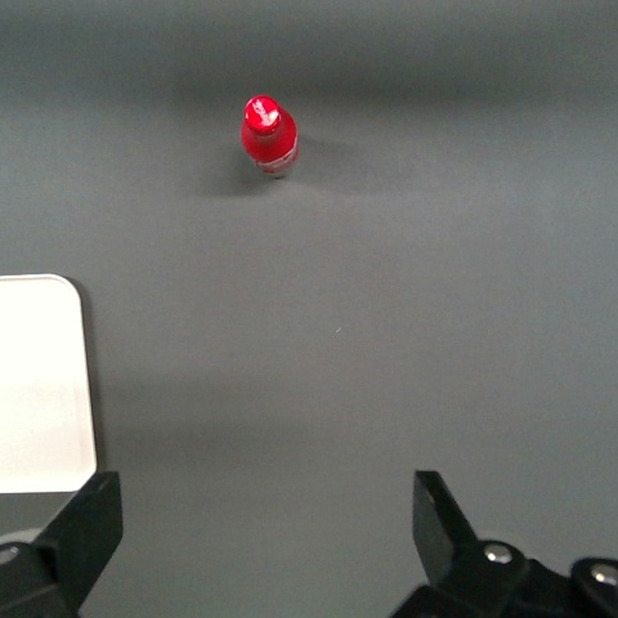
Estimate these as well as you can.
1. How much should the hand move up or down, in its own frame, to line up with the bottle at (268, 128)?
Up by 16.5cm.
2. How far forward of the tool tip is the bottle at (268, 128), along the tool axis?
25.8cm.
